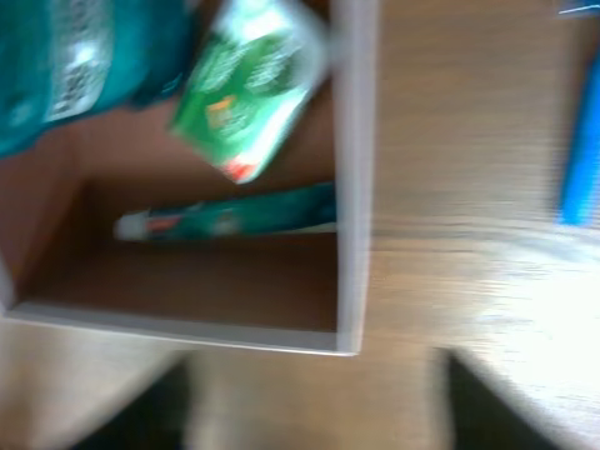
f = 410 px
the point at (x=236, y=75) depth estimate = 20.0 cm.
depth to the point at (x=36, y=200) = 23.9 cm.
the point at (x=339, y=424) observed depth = 34.0 cm.
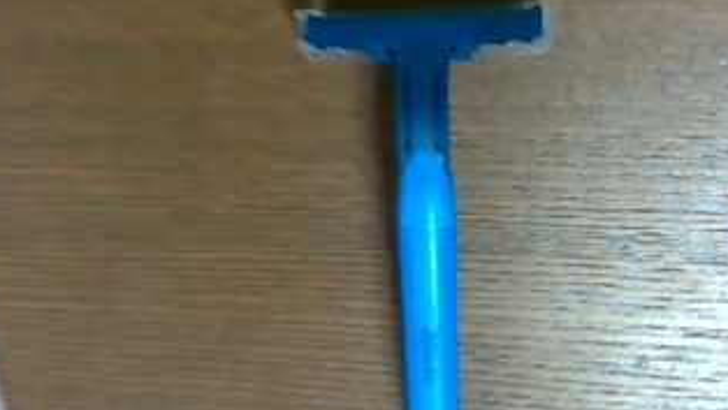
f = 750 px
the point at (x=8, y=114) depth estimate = 15.5 cm.
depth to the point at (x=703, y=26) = 13.1 cm.
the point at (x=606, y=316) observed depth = 16.3 cm.
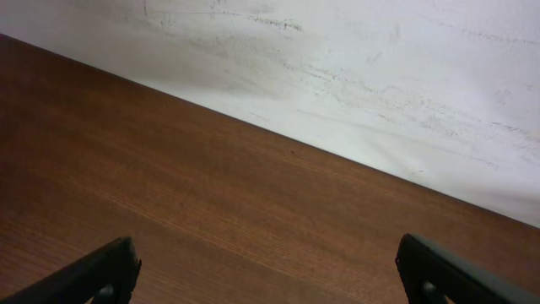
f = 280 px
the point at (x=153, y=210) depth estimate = 30.7 cm.
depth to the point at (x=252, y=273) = 29.0 cm.
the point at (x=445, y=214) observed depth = 32.4 cm.
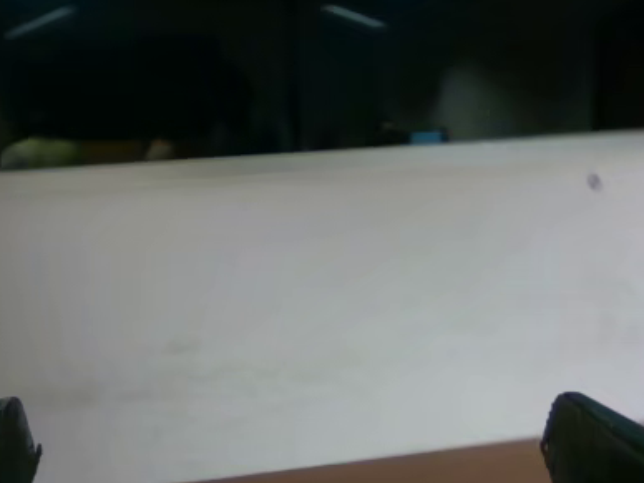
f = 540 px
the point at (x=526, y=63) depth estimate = 69.5 cm.
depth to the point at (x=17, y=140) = 59.6 cm.
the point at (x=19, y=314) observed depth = 59.6 cm.
